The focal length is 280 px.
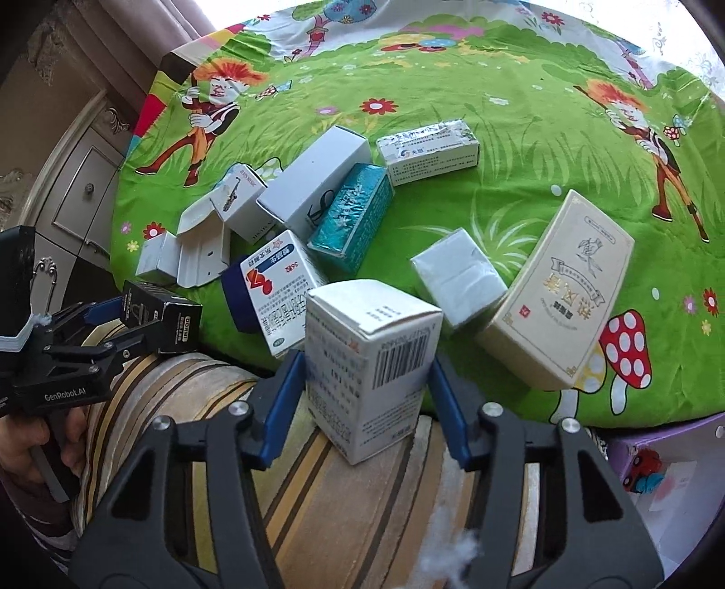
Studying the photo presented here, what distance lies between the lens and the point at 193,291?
21.9cm

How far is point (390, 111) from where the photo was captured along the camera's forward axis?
241 mm

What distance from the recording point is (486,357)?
0.490 ft

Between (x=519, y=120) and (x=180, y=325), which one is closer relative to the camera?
(x=180, y=325)

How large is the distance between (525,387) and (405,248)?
0.12 meters

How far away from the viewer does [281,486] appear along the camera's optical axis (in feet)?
0.31

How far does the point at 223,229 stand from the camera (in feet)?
0.68

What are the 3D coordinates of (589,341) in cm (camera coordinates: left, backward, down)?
(-10.1, -9.5, 2.7)

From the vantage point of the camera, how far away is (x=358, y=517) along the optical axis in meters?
0.08

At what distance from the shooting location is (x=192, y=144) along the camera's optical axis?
0.30 meters

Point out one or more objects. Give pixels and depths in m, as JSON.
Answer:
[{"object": "white box", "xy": [369, 363], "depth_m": 0.084}, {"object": "green sheet", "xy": [499, 91], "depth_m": 0.226}]

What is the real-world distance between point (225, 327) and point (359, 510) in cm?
16.6

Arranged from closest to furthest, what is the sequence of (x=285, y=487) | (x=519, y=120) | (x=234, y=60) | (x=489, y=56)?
(x=285, y=487)
(x=519, y=120)
(x=489, y=56)
(x=234, y=60)

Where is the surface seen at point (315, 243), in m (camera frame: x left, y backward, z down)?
(0.031, -0.166, -0.023)

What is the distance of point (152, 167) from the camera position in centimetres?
27.3

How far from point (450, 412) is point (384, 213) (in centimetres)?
14.5

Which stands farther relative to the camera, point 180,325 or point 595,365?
point 180,325

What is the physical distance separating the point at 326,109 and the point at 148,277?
0.25 metres
